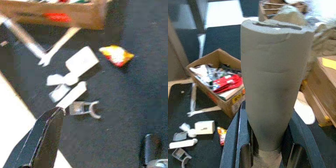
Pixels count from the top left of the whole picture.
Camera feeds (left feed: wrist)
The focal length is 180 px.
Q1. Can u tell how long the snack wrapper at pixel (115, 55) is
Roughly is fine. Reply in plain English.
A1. Approximately 5 inches.

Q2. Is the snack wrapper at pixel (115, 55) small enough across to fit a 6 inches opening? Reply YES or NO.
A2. YES

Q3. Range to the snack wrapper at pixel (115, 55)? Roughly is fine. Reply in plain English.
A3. The camera is 27 inches from the snack wrapper at pixel (115, 55).

